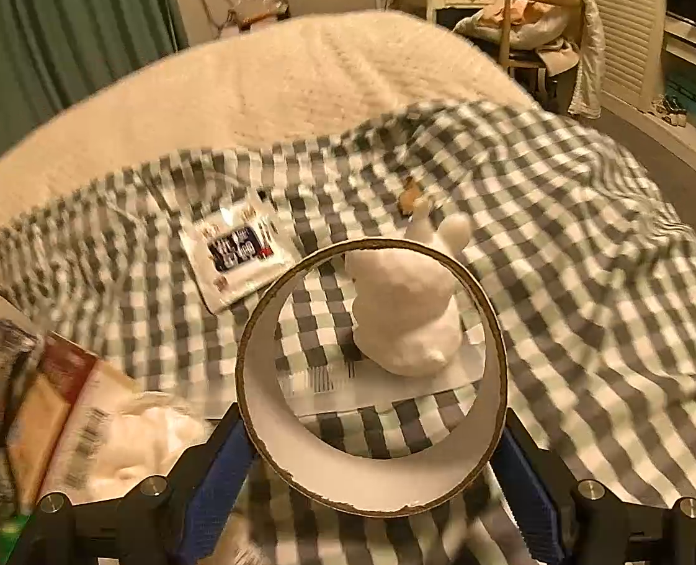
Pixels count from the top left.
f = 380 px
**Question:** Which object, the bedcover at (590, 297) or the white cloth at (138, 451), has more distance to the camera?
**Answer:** bedcover

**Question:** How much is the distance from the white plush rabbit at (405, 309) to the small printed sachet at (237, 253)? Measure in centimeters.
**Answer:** 11.9

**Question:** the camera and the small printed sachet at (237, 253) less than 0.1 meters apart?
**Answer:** no

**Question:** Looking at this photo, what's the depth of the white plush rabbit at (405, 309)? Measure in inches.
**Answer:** 6.1

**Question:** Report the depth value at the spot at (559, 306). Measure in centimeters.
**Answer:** 16.6

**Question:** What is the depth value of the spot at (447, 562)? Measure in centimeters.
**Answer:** 10.7

